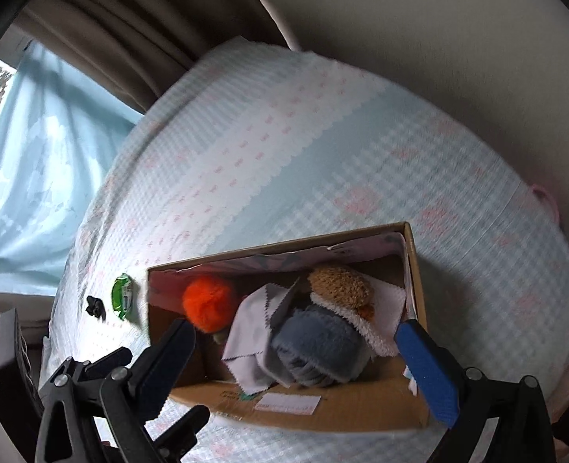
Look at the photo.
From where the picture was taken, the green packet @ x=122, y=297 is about 41 centimeters away.
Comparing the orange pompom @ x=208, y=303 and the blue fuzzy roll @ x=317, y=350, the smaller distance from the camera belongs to the blue fuzzy roll.
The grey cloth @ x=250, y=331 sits 25 centimeters from the camera.
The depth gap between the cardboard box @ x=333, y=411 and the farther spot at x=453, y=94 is 17 centimeters.
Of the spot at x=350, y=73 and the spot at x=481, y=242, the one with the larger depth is the spot at x=350, y=73.
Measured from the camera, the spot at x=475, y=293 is 21 centimeters away.
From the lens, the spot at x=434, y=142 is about 28 centimeters away.
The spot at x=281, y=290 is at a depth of 27 centimeters.
